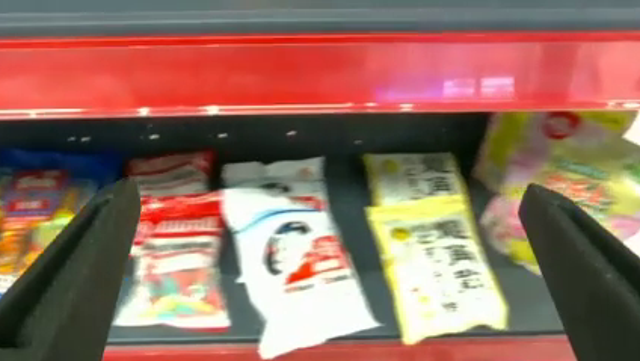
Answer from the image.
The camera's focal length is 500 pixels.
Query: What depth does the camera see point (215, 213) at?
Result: The camera is 61.7 centimetres from point (215, 213).
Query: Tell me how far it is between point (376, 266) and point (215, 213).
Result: My estimate is 21.4 centimetres.
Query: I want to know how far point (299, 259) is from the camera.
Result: Its depth is about 56.5 centimetres.
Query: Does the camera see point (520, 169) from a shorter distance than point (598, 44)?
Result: no
